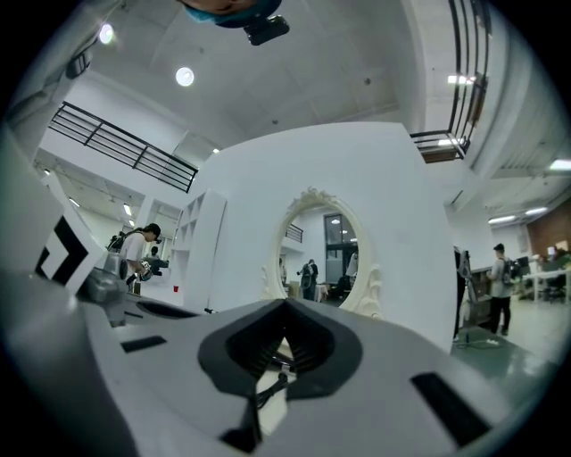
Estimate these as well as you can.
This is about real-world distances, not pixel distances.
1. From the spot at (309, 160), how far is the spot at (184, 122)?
Looks like 4.882 meters.
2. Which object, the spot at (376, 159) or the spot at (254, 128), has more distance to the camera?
The spot at (254, 128) is further away.
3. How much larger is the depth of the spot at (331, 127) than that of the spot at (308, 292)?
0.245 meters farther.
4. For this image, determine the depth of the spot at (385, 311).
I'd say 0.392 meters.
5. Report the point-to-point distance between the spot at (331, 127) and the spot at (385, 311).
I get 1.225 meters.
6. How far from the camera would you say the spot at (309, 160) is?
Its depth is about 0.884 meters.
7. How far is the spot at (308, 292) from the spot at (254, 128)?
Looks like 5.118 meters.
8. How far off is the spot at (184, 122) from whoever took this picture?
Looks like 2.948 meters.
